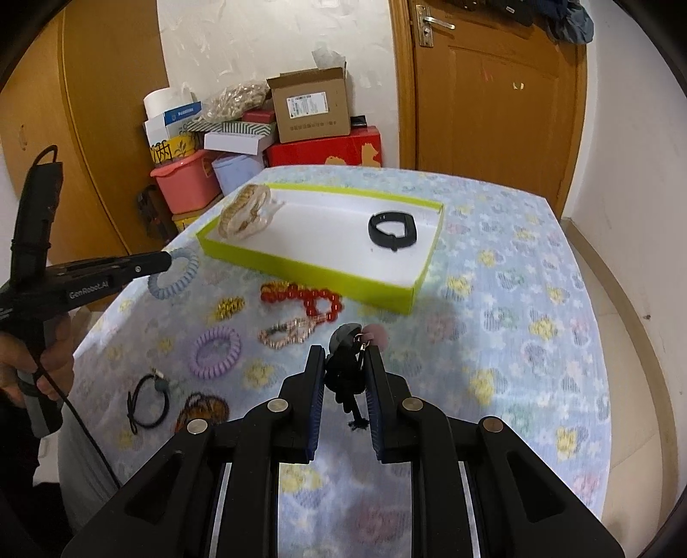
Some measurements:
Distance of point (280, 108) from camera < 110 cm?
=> Yes.
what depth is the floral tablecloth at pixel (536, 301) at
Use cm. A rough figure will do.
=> About 21 cm.
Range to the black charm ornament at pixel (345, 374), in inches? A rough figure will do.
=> About 4 in.
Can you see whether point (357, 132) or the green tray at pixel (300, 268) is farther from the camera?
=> Point (357, 132).
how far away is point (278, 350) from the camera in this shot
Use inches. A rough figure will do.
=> About 8 in.
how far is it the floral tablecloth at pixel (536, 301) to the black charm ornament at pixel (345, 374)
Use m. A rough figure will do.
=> About 0.22 m.
